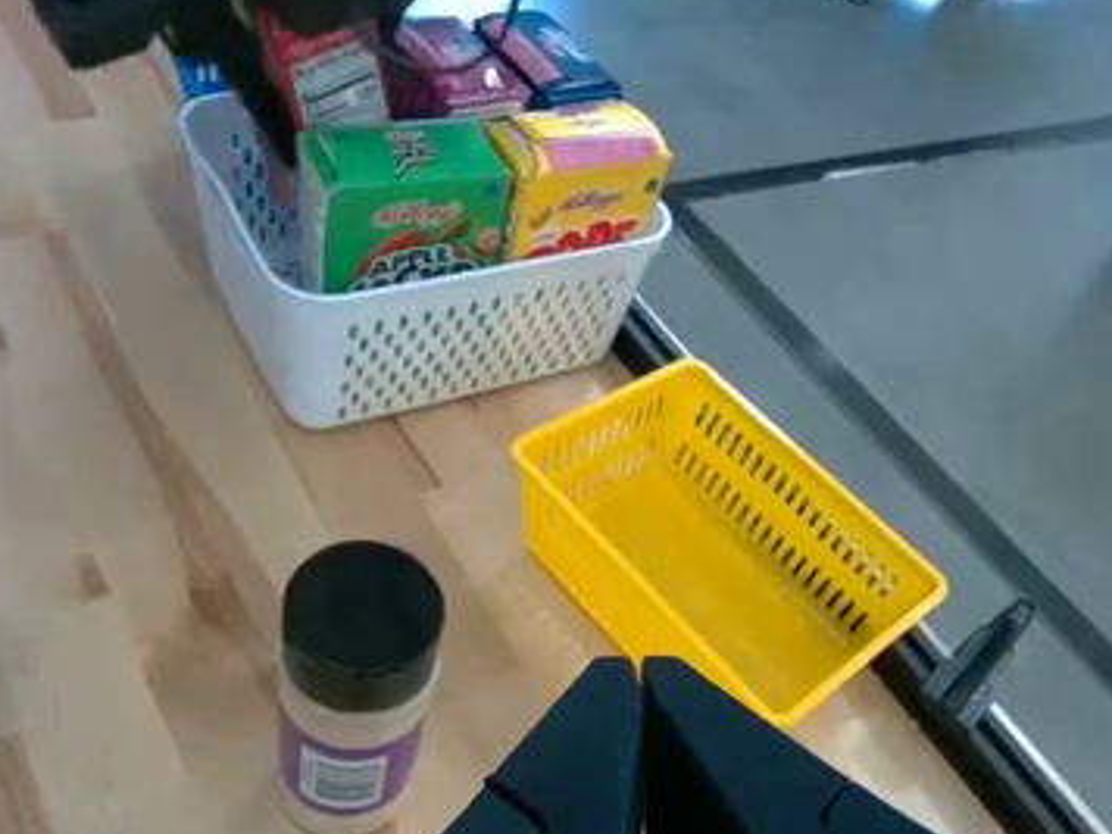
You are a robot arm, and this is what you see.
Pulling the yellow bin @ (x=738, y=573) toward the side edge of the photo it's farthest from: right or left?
left
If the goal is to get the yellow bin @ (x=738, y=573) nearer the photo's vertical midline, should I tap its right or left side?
right
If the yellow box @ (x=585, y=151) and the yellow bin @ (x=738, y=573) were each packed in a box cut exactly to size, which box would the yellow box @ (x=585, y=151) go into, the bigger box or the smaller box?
the smaller box
